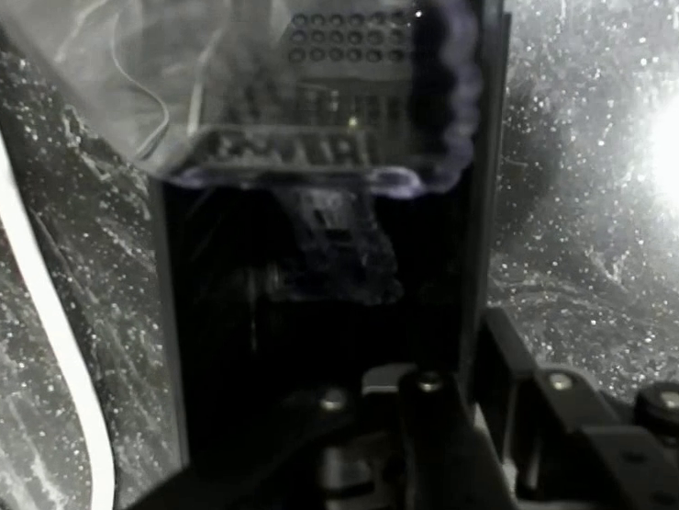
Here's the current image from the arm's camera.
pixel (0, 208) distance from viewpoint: 25.6 centimetres
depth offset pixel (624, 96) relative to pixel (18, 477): -8.3 centimetres
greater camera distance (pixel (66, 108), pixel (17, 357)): Pixel (17, 357)
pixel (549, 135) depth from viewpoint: 23.5 centimetres
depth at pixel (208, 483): 9.7 centimetres
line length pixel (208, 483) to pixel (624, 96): 19.4 centimetres
